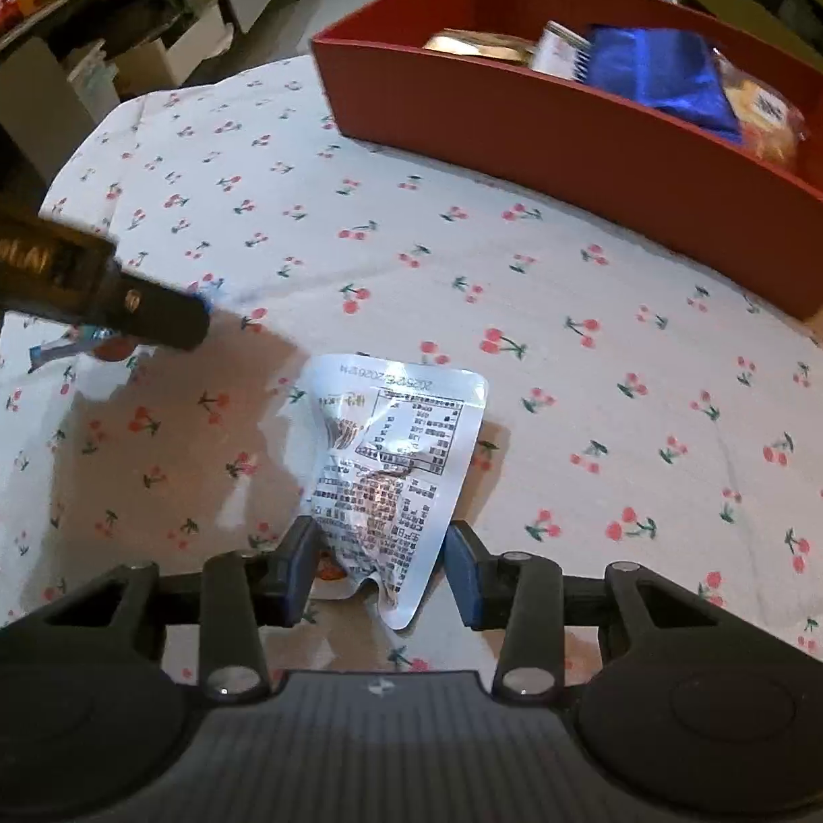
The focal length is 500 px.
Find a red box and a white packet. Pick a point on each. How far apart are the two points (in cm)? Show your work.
Red box: at (785, 234), depth: about 15.2 cm
White packet: at (403, 425), depth: about 15.6 cm
Gap in the image plane: about 18.3 cm
Depth gap = 15.6 - 15.2 = 0.4 cm
Distance = sqrt(gap in the image plane^2 + depth gap^2) = sqrt(18.3^2 + 0.4^2) = 18.3 cm
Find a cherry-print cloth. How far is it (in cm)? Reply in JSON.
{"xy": [665, 422], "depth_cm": 17.4}
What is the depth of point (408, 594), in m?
0.145
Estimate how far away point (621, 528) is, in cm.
16.1
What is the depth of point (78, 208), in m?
0.281
